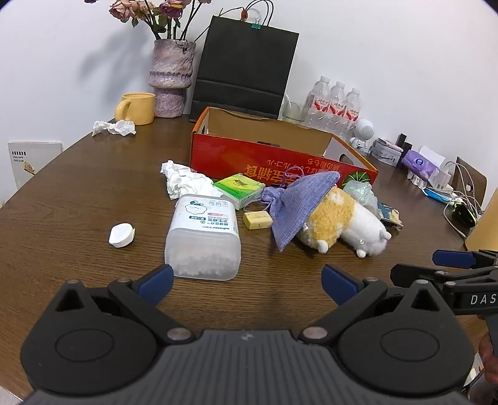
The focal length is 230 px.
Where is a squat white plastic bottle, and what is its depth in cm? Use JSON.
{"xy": [203, 242], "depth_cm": 18.9}
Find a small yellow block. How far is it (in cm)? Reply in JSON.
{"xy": [258, 220], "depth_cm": 27.9}
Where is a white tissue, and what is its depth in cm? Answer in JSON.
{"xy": [123, 127], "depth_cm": 46.5}
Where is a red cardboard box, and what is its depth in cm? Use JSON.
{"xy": [230, 142], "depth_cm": 32.8}
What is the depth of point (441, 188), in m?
0.705
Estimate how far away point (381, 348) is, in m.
0.046
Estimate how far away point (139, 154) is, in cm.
39.0
